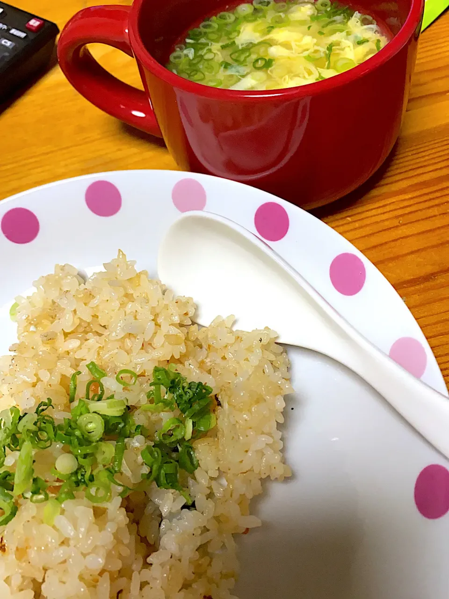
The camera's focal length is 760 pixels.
The estimated depth of the surface at column 264, row 51 from the camera is 0.31 metres.
From where the picture was taken, the mug handle near column 96, row 74 is about 0.32 metres away.
Taking depth into account, the green object near column 24, row 470 and the mug handle near column 96, row 74 are 0.17 metres apart.
In this image, the depth of the green object near column 24, row 470 is roughly 0.24 metres.
The surface at column 129, row 226 lies at roughly 0.30 metres from the camera.
Measured point to point, the surface at column 40, row 318 and the surface at column 129, row 226 are 0.05 metres apart.
